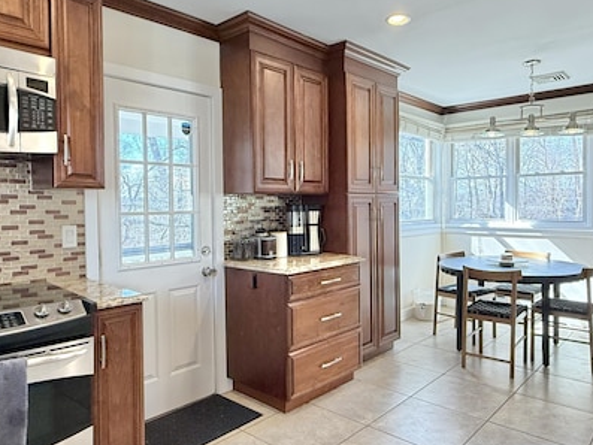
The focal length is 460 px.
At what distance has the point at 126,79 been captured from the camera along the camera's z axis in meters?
2.73

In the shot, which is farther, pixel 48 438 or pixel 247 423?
pixel 247 423

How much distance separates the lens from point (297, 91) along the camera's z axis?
132 inches

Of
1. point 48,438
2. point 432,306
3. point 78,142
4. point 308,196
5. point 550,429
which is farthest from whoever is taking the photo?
point 432,306

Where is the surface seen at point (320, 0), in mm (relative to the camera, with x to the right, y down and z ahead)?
(148, -1333, 2724)

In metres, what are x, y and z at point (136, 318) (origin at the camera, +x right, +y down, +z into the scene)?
(-0.73, 0.44, 2.14)

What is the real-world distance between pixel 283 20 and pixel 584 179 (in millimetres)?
3668

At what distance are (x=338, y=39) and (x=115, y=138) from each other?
178 centimetres

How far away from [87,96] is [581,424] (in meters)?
3.30

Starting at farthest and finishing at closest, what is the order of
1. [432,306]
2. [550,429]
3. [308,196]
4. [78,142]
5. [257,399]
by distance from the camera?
1. [432,306]
2. [308,196]
3. [257,399]
4. [550,429]
5. [78,142]

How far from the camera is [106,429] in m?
2.06

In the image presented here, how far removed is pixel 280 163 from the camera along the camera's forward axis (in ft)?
10.6

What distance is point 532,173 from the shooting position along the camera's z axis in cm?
507

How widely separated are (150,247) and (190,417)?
1.10 meters

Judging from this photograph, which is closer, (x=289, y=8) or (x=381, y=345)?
(x=289, y=8)

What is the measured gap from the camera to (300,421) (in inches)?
111

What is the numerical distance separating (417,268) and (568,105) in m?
2.39

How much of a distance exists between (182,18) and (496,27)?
213 centimetres

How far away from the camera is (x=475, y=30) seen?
3182 millimetres

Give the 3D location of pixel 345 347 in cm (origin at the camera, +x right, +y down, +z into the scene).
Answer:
(36, 90, 332)

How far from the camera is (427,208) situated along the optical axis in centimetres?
557

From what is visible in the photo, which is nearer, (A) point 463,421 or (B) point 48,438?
(B) point 48,438

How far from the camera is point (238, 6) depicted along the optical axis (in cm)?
282
